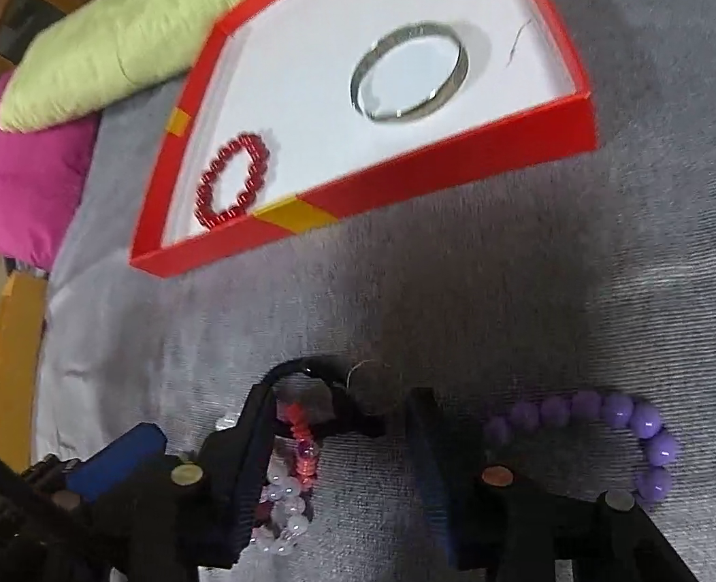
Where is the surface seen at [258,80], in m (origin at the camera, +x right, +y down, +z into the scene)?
(-0.071, -0.153, 0.269)

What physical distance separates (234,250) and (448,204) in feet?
0.39

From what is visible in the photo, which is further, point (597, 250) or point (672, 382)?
point (597, 250)

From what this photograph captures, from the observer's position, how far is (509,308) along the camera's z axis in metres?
0.13

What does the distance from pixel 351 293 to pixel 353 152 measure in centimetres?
6.9

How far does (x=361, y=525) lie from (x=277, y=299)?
10.7 cm

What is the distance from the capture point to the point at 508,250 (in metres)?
0.14

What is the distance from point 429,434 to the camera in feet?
0.32

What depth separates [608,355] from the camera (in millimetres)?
106

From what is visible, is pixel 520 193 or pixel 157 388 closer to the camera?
pixel 520 193

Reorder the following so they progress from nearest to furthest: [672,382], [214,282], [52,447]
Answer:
[672,382], [214,282], [52,447]

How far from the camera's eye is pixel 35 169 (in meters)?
0.45

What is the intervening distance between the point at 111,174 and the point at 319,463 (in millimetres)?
440

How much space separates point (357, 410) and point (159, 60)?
40.9 cm

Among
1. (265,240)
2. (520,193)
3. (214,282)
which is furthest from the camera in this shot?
(214,282)

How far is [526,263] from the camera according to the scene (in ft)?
0.43

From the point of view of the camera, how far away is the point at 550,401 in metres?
0.11

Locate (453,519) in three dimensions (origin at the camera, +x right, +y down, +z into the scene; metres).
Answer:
(0.019, 0.044, 0.070)

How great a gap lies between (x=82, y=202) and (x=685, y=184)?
60.2 centimetres

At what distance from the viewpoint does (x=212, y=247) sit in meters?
0.21

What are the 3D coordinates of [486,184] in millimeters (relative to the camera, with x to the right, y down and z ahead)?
(48, -39, 147)

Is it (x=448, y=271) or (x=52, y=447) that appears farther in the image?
(x=52, y=447)

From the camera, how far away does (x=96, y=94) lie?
0.39 metres
